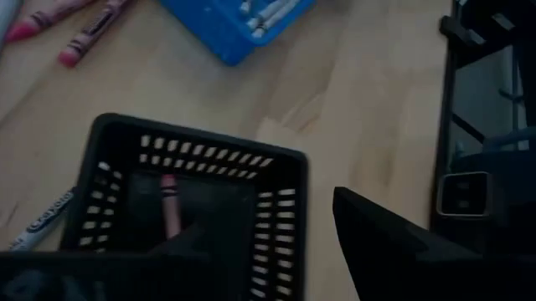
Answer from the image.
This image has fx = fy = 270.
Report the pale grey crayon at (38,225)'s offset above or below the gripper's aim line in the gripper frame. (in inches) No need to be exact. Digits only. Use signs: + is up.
-1
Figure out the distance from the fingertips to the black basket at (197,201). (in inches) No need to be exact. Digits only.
4
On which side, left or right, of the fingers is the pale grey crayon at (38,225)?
left
